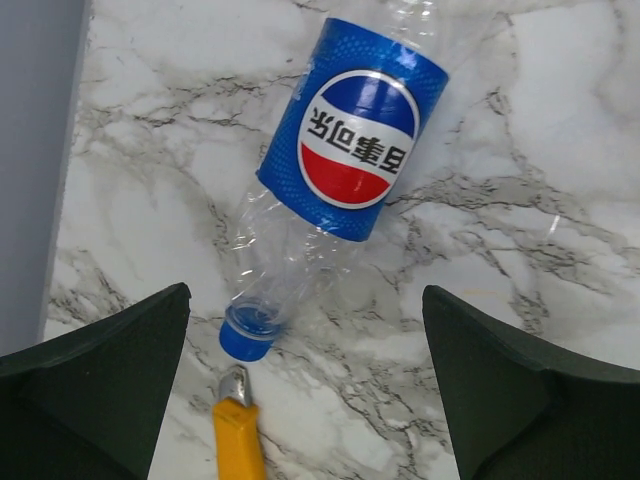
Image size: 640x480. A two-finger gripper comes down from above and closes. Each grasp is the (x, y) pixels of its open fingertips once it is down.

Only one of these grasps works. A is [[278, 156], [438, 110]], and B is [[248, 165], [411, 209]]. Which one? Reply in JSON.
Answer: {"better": "B", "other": "too_narrow"}

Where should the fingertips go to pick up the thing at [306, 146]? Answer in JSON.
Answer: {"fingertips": [[278, 102], [430, 179]]}

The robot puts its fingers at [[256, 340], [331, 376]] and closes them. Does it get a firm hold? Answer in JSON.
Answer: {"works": false, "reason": "finger_hits_object"}

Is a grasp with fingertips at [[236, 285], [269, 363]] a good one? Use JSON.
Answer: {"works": true}

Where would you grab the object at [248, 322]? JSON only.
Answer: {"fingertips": [[228, 282], [283, 365]]}

